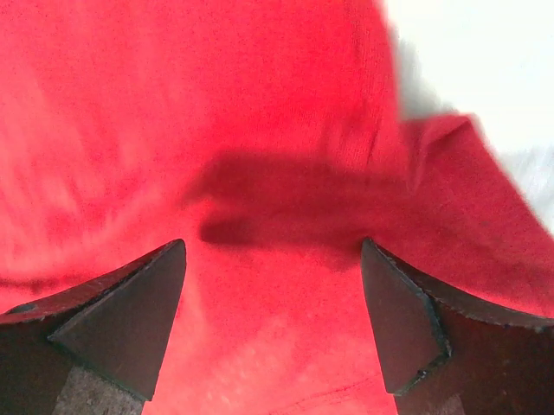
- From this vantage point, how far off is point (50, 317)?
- 0.066 m.
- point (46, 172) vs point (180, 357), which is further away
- Point (180, 357).
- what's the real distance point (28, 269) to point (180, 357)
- 0.104 m.
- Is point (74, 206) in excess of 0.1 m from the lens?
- Yes.
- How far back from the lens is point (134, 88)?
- 0.132 m.
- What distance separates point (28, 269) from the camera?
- 0.199 m.
